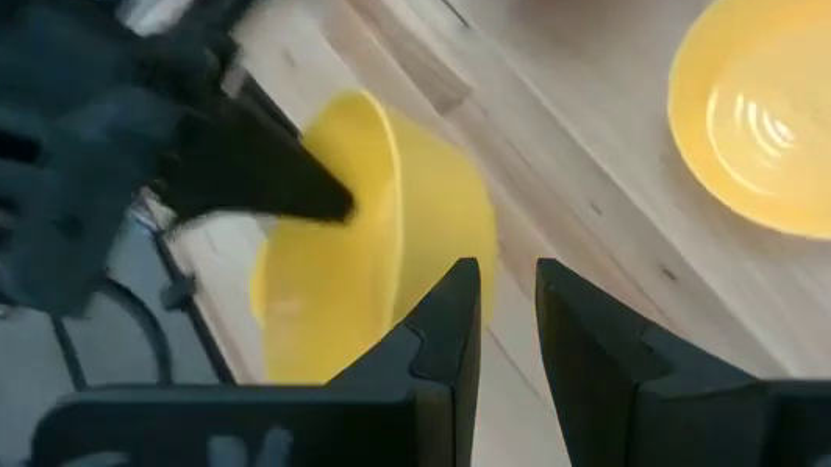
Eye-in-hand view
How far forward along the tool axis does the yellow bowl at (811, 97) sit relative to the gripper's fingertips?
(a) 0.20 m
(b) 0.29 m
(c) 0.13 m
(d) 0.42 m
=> (c)
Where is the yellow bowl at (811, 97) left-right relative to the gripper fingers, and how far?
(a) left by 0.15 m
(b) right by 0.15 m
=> (b)
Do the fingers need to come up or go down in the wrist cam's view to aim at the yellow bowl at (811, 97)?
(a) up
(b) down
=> (a)
